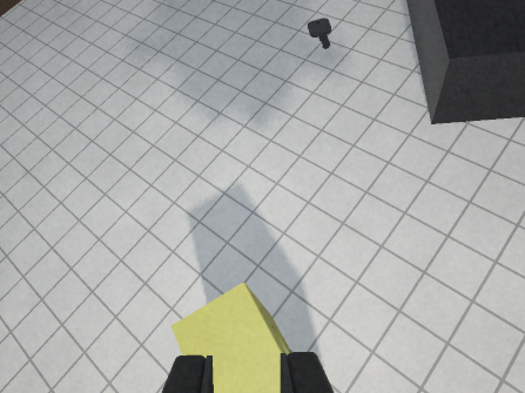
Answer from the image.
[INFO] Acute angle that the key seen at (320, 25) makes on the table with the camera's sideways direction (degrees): 81°
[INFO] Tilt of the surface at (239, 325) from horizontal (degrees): 0°
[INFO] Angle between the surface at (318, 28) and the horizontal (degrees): 1°
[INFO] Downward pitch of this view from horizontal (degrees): 60°
